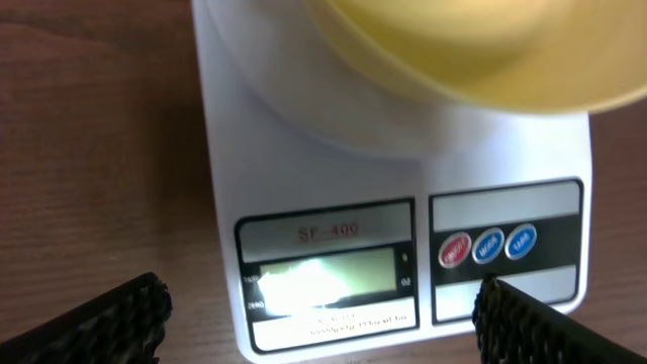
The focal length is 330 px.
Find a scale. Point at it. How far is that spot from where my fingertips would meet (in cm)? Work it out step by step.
Where the fingertips would meet: at (322, 298), depth ≈ 9.5 cm
Scale: at (369, 222), depth ≈ 12.4 cm
Forward = object depth - fingertip depth = 12.4 - 9.5 = 2.9 cm
Right of the fingertips ≈ 1.7 cm
Down from the fingertips ≈ -1.8 cm
Straight-line distance = sqrt(forward^2 + right^2 + down^2) = sqrt(2.9^2 + 1.7^2 + (-1.8)^2) = 3.8 cm
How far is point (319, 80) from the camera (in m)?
0.108
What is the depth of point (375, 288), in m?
0.129
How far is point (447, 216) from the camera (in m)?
0.128
